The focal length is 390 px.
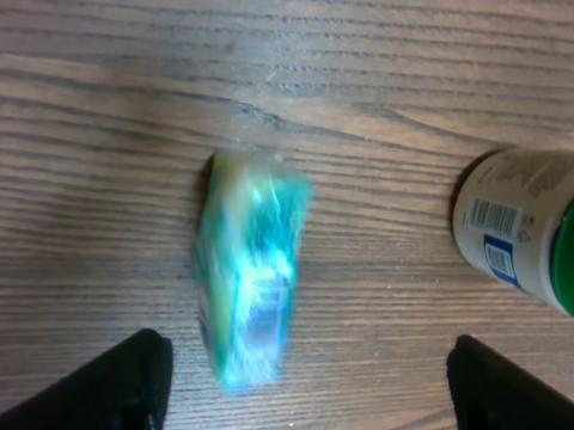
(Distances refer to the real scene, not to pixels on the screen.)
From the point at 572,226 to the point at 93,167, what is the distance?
17.6cm

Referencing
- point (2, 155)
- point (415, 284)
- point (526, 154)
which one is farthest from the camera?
point (415, 284)

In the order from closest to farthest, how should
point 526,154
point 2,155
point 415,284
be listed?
point 2,155
point 526,154
point 415,284

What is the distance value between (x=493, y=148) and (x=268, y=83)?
0.119 metres

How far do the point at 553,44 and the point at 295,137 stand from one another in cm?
14.2

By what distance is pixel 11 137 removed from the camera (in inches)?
5.71

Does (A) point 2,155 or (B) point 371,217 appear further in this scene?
(B) point 371,217

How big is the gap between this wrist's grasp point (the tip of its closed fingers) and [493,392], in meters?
0.042

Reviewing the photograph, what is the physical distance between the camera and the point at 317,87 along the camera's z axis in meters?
0.166

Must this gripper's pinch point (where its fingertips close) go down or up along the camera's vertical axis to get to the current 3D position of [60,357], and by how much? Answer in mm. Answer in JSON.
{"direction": "down", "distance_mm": 26}

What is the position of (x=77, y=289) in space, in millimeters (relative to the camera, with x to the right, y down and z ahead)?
(-85, 30, 161)

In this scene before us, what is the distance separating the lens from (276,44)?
0.159 meters

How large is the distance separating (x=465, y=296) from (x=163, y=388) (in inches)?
6.64

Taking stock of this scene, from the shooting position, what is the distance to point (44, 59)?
14.2cm

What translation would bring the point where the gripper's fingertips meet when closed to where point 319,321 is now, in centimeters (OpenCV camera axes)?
(1.2, 1.8, 9.5)

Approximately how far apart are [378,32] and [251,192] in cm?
9.7

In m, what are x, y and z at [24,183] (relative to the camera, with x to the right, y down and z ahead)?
(-0.098, -0.012, 0.149)

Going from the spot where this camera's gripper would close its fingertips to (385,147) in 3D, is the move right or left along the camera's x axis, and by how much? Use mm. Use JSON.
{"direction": "right", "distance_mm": 42}

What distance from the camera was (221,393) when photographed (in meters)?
0.186

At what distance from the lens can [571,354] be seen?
0.236m

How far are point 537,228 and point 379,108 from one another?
82 mm

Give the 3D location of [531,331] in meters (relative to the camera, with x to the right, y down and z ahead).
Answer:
(0.147, 0.070, 0.224)

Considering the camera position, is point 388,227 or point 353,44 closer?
point 353,44

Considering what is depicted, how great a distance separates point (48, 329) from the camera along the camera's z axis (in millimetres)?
162

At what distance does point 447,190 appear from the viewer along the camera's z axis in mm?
191

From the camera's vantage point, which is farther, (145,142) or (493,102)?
(493,102)

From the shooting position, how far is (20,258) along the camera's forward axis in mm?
154
